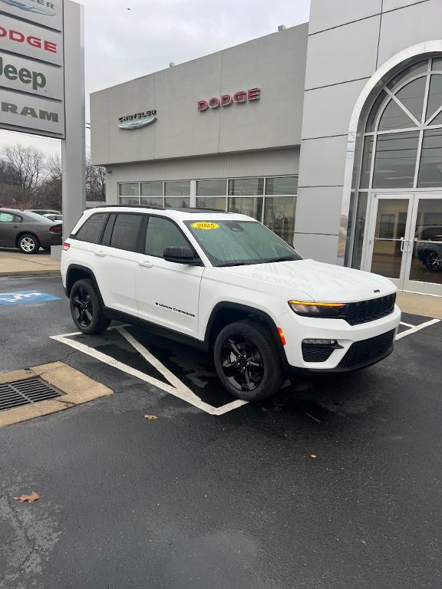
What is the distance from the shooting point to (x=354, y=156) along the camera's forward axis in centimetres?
1059

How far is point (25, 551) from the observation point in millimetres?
2268

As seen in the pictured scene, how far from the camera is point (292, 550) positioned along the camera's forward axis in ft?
7.70

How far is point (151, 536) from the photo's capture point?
7.92 ft

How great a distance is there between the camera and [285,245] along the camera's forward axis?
5.50m

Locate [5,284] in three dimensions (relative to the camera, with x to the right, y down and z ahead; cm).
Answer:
(-521, -23, 1010)

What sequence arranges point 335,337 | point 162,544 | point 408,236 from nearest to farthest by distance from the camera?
point 162,544
point 335,337
point 408,236

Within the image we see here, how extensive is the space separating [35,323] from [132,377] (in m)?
2.90

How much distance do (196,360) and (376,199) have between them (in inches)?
301

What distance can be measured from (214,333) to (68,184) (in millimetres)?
11898

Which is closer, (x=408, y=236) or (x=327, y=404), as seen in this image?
(x=327, y=404)

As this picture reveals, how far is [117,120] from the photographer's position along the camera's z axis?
60.0 ft

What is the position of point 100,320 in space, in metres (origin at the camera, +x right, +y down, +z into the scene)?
(-1.69, 0.36, 5.88)

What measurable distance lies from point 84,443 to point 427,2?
11038mm

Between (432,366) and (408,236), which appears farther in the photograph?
(408,236)

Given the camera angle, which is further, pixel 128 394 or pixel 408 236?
pixel 408 236

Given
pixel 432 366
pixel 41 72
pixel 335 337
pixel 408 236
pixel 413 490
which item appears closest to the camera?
pixel 413 490

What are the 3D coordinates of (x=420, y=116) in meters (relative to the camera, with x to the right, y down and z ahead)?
(4.71, -4.22, 9.87)

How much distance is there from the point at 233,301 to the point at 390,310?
1.69 m

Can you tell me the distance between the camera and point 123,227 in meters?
5.53

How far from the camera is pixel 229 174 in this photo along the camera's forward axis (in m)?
15.0

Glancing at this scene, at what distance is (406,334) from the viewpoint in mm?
6828

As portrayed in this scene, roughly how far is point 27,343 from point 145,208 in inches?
97.5
